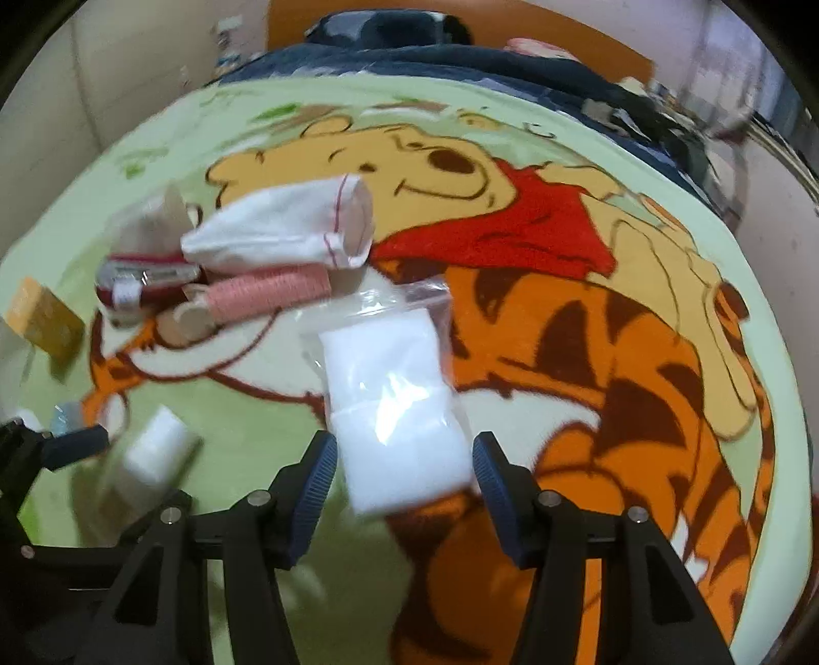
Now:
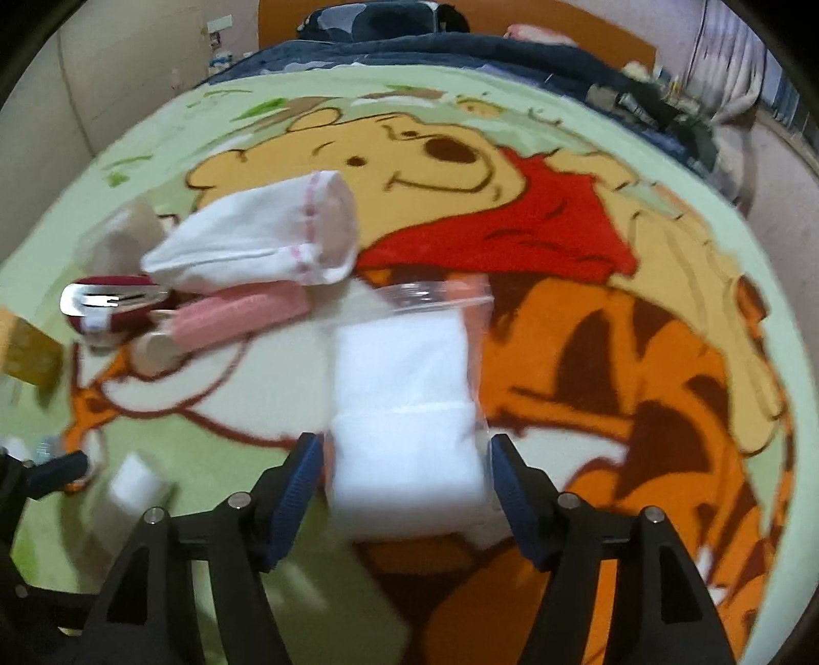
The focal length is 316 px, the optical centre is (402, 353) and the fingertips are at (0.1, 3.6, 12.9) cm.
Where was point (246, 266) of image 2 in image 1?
[282, 249]
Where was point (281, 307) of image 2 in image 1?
[308, 286]
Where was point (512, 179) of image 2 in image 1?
[505, 188]
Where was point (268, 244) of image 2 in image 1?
[301, 232]
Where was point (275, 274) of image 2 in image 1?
[307, 257]
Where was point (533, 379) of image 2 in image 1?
[518, 352]
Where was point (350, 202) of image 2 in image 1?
[369, 202]
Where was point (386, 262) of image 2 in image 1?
[395, 255]
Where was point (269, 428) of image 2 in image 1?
[295, 388]
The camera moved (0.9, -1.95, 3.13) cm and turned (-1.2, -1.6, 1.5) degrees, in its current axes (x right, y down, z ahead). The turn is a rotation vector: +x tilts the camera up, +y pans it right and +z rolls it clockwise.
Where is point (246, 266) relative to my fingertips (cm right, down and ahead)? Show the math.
Match in image 1: (282, 249)
Lens distortion: too large to triangulate
Estimated depth ≈ 14.0 cm
Right of the camera ≈ -7.8 cm
Down from the camera ≈ -4.3 cm
Offset = (right, down, depth) − fingertips = (-7.8, -4.3, 14.0) − (0.1, 3.6, 12.9) = (-7.9, -7.9, 1.1) cm
Between the fingers? no
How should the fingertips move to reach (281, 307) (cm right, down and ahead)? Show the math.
Match in image 1: (308, 286)
Lens distortion: small
Corrected for the turn = (308, 286) rotated by (1.2, 1.6, -1.5) degrees = (315, 282)
Parallax in x = 315 − 281 = 34 px
Pixels from centre = 315 − 402 = -87 px
Depth = (focal length × move right − pixels from centre × move ahead) ÷ parallax = (316 × 0.9 − (-87) × 3.13) ÷ 34 = (284.4 − (-272.31)) ÷ 34 = 556.71 ÷ 34 = 16.4 cm
Right of the camera ≈ -6.7 cm
Down from the camera ≈ -2.5 cm
Offset = (right, down, depth) − fingertips = (-6.7, -2.5, 16.4) − (0.1, 3.6, 12.9) = (-6.8, -6.1, 3.5) cm
Between the fingers? no
